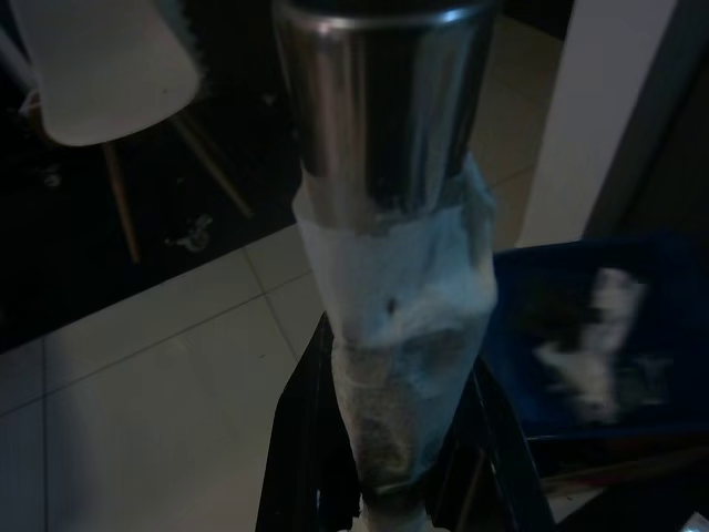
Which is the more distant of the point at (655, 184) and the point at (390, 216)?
the point at (655, 184)

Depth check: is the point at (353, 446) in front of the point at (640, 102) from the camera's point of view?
yes

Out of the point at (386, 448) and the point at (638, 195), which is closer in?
the point at (386, 448)

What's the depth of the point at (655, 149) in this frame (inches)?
30.8 in

